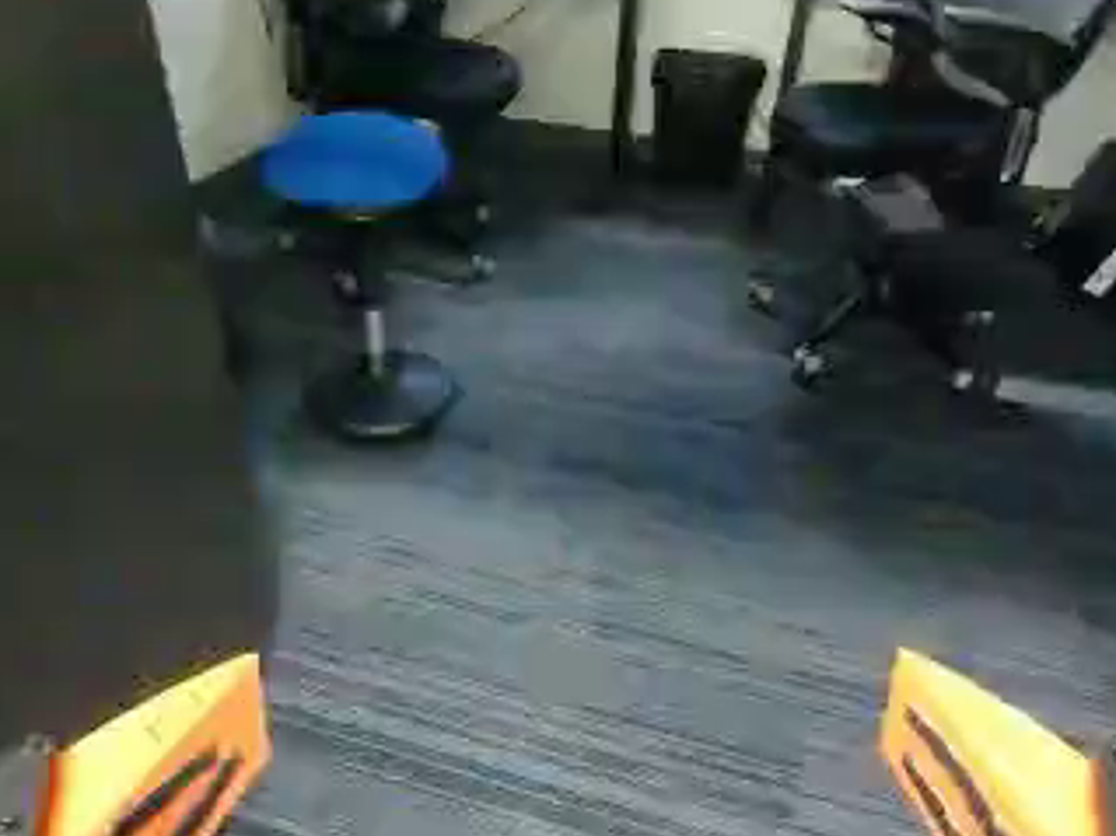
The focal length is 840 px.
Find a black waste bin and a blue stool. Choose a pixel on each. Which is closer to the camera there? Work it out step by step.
Black waste bin: pixel (708, 92), depth ≈ 277.6 cm
Blue stool: pixel (351, 169), depth ≈ 139.9 cm
Comparison: 139.9 < 277.6
Closer: blue stool
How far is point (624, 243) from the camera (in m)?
2.586
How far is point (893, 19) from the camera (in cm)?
195.7
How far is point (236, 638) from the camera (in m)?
1.172
